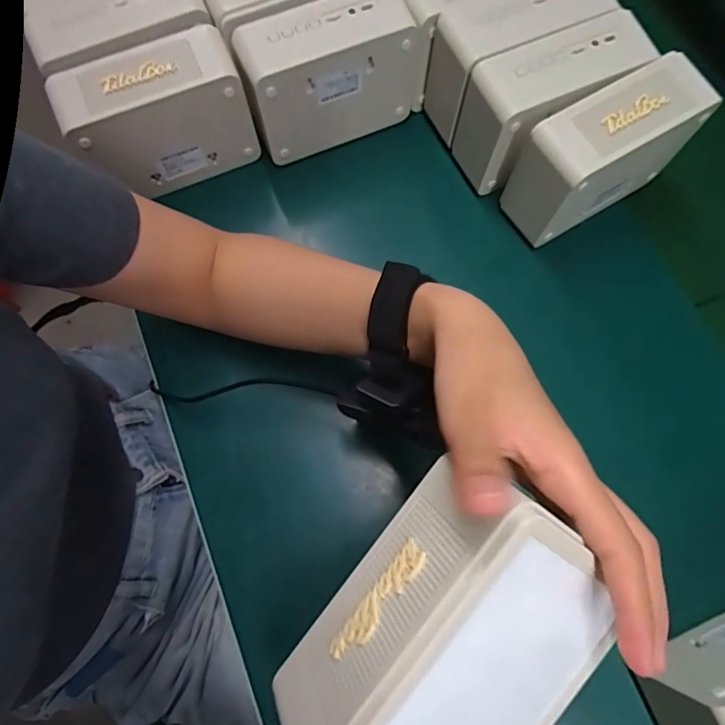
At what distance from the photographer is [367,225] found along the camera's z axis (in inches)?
18.87

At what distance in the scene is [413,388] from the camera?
0.968ft

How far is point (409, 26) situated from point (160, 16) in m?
0.196

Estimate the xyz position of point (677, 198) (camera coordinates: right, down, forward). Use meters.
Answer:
(0.300, -0.155, 0.481)

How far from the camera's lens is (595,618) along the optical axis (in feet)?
0.719

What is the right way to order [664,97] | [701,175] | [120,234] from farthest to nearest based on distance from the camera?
[701,175], [664,97], [120,234]

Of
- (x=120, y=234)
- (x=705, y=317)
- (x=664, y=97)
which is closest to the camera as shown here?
(x=120, y=234)

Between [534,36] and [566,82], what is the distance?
0.165 feet

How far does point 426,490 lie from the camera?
222mm

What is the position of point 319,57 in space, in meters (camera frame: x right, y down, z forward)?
(-0.032, -0.231, 0.383)

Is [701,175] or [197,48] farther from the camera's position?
[701,175]

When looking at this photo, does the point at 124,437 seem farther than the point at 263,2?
Yes

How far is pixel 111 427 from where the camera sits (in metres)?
0.438

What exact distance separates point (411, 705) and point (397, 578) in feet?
0.150

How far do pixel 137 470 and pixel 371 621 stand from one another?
0.305 metres

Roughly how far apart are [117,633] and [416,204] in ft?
1.502

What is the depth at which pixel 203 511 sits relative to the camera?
390 mm

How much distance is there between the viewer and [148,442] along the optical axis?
1.489 feet

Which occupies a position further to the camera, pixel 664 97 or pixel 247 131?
pixel 247 131

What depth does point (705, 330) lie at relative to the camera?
436 millimetres

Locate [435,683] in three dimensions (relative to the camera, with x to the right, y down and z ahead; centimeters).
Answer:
(2.9, 12.6, 19.9)

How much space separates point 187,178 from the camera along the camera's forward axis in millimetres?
457

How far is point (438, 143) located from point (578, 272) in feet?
0.579
